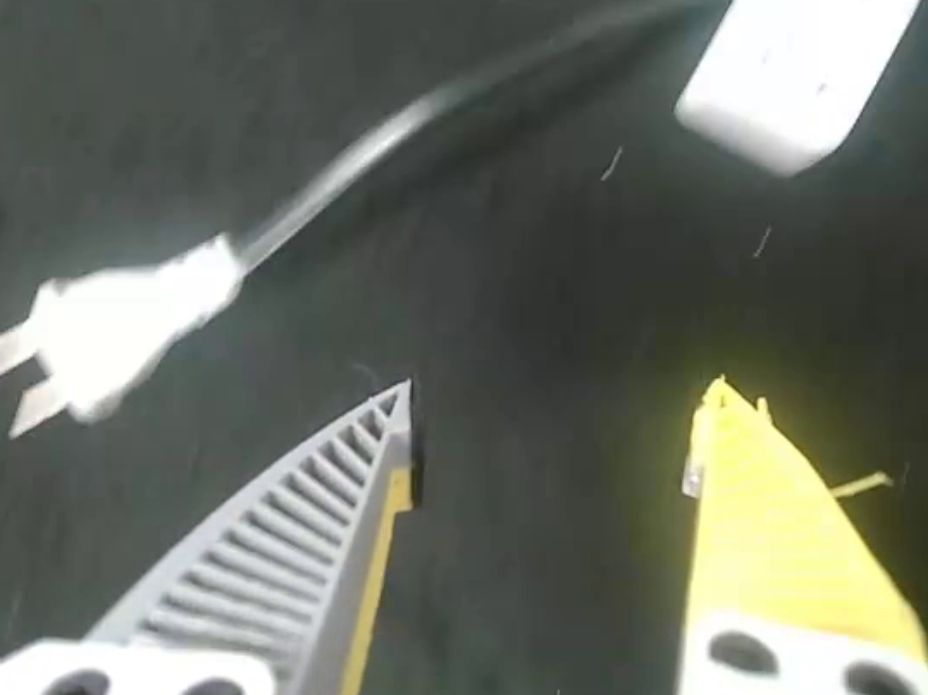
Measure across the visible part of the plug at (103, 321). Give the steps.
True size ≈ 2.7 cm
Endpoints: (66, 280), (149, 372)
Apparent size = sqrt((149 - 66)^2 + (372 - 280)^2) = 124 px
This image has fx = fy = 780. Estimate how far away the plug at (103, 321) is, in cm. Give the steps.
Distance = focal length * true size / apparent size = 780 * 2.7 / 124 = 17.0 cm
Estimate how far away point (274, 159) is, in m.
0.170
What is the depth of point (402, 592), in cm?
16.6
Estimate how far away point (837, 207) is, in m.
0.168
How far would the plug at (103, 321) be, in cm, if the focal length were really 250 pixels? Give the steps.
Distance = focal length * true size / apparent size = 250 * 2.7 / 124 = 5.4 cm
